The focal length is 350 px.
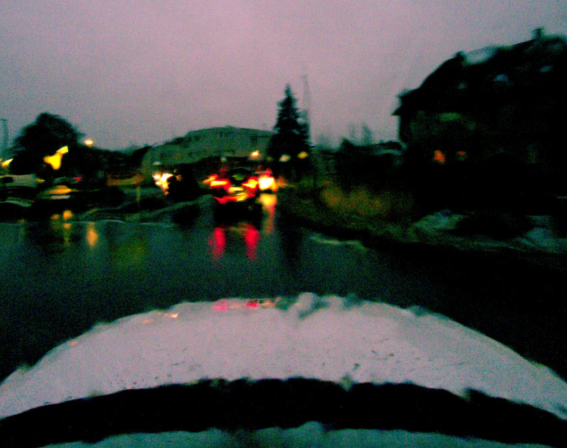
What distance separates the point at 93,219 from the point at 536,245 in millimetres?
12681

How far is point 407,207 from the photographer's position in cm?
929

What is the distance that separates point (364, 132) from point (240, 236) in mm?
12473

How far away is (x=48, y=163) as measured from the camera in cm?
6869

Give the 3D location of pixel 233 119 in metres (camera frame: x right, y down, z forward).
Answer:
(-5.92, -12.30, 40.32)

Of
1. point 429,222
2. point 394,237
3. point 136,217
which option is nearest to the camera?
point 394,237

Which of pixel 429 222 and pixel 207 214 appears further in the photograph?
pixel 207 214

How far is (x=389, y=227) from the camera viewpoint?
26.7ft

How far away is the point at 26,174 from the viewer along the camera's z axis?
41560 mm

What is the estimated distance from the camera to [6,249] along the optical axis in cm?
754

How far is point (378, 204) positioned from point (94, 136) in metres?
10.3

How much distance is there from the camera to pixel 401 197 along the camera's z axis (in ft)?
30.6

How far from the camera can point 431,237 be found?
686 centimetres

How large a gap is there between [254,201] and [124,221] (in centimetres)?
462

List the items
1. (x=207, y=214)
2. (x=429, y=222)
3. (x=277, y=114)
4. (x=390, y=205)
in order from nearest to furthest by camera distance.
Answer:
(x=429, y=222) < (x=390, y=205) < (x=207, y=214) < (x=277, y=114)

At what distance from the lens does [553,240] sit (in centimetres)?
616

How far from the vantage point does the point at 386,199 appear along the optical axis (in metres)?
9.51

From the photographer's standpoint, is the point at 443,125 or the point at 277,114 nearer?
the point at 443,125

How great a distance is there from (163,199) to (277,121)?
41.4 metres

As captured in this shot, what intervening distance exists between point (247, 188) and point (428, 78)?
723 centimetres

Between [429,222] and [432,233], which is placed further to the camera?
[429,222]

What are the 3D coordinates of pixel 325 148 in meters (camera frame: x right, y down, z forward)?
(3.36, -6.03, 27.99)

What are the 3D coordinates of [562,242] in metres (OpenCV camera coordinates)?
(4.52, 0.27, 5.99)
